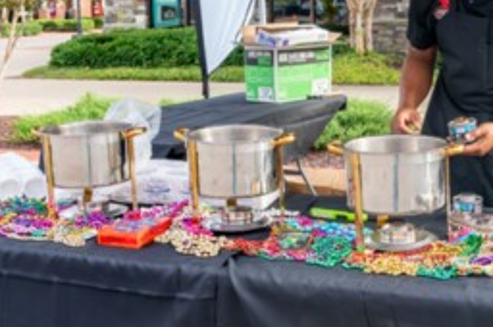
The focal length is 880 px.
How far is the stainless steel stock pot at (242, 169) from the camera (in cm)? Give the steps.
Edges: (175, 137), (294, 137)
Actual size ≈ 30.0 cm
Size in pixels = 294 − 175 = 119 px
Distance = focal length × actual size ÷ size in pixels = 880 × 30.0 ÷ 119 = 221.8 cm
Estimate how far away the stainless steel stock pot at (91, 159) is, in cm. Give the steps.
Edges: (39, 140), (144, 130)
Actual size ≈ 29.3 cm
Size in pixels = √((144 − 39)² + (140 − 130)²) = 105 px
Distance = focal length × actual size ÷ size in pixels = 880 × 29.3 ÷ 105 = 245.6 cm
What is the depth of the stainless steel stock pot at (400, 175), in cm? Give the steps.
Edges: (339, 150), (460, 150)
Actual size ≈ 27.6 cm
Size in pixels = 460 − 339 = 121 px
Distance = focal length × actual size ÷ size in pixels = 880 × 27.6 ÷ 121 = 200.7 cm
